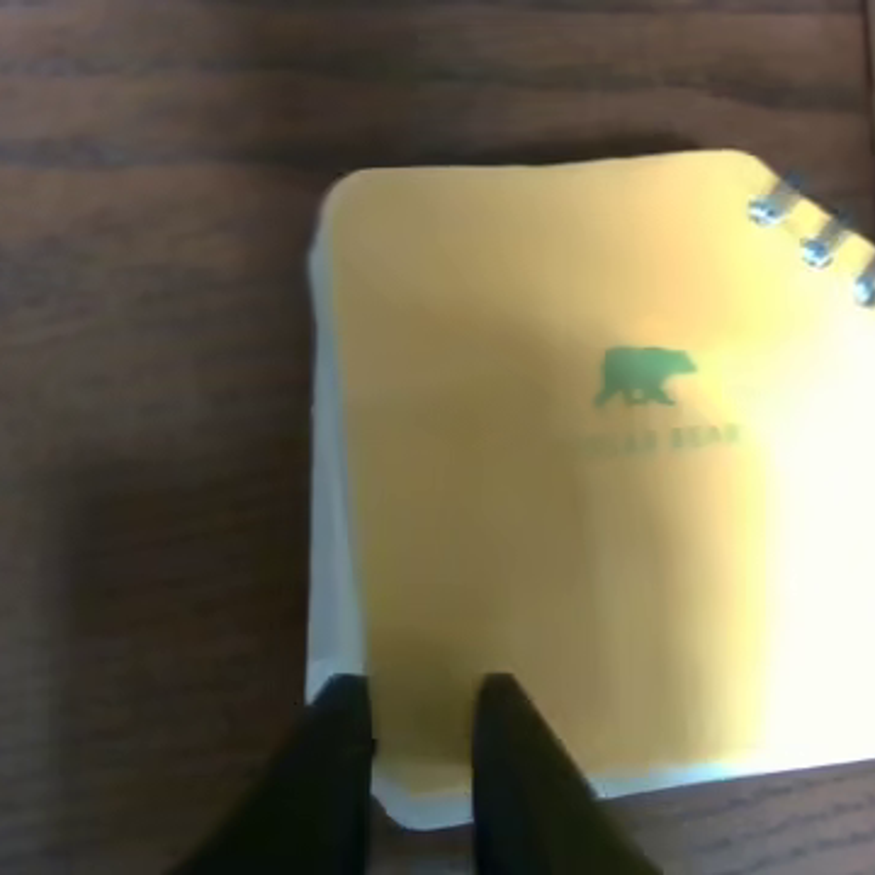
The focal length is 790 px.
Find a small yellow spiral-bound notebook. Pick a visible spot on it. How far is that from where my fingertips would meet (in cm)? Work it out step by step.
Where the fingertips would meet: at (408, 718), depth ≈ 9.5 cm
Small yellow spiral-bound notebook: at (640, 518), depth ≈ 10.1 cm
Forward = object depth - fingertip depth = 10.1 - 9.5 = 0.6 cm
Right of the fingertips ≈ 3.0 cm
Down from the fingertips ≈ -2.3 cm
Straight-line distance = √(forward² + right² + down²) = √(0.6² + 3.0² + (-2.3)²) = 3.8 cm
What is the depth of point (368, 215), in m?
0.106
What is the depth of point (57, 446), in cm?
11.0
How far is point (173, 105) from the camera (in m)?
0.118
